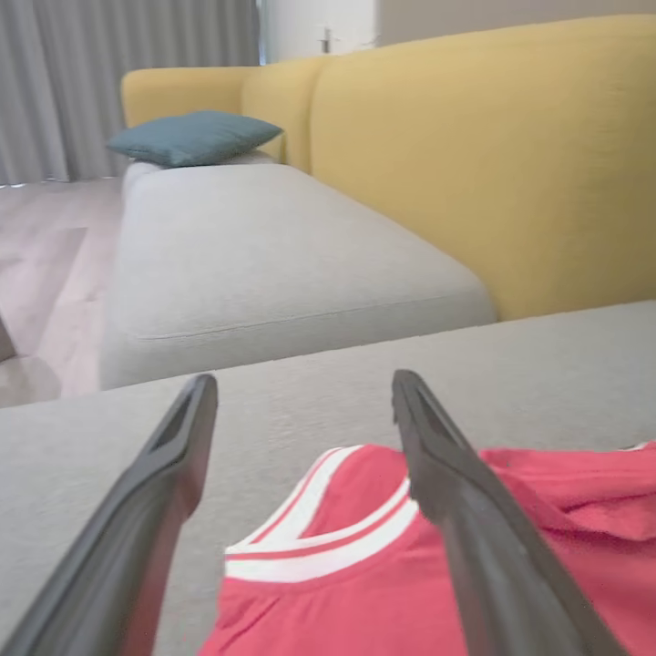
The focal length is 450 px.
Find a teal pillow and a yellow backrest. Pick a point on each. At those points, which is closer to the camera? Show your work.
Teal pillow: at (203, 138), depth ~ 152.4 cm
Yellow backrest: at (547, 139), depth ~ 57.9 cm
Comparison: 57.9 < 152.4
Closer: yellow backrest
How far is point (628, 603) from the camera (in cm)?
18.4
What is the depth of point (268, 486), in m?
0.273
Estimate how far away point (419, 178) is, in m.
0.884
